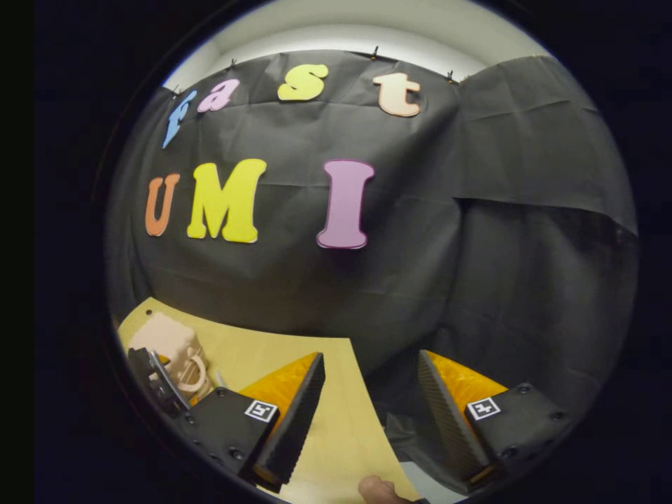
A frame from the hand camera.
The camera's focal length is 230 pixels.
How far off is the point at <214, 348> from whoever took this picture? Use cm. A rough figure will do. 64
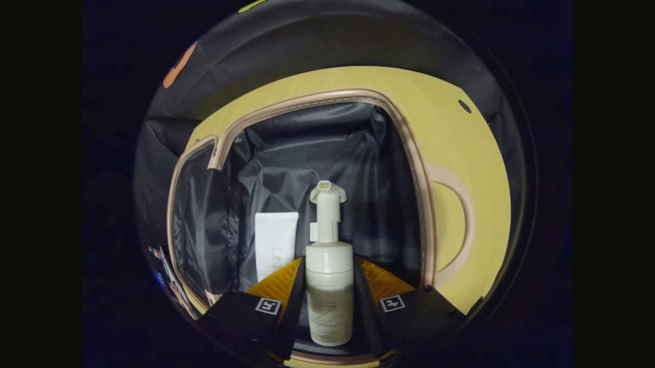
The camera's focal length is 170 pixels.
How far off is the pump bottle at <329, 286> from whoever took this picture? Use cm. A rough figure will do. 10
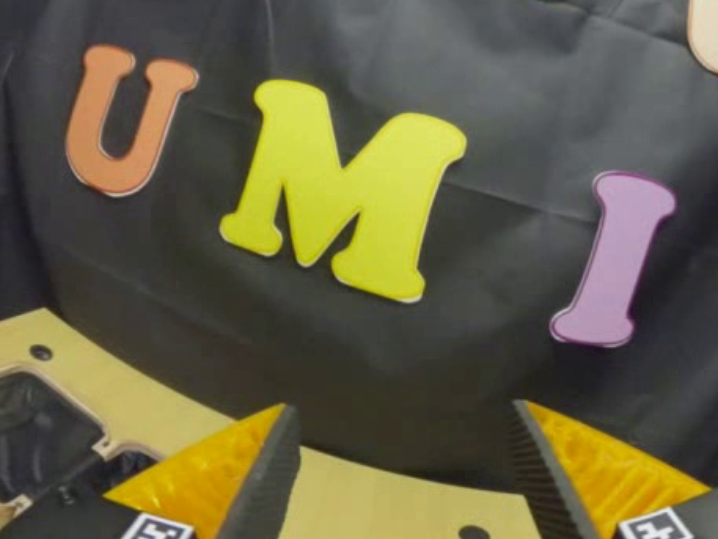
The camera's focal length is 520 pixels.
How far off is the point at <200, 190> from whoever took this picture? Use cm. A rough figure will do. 93
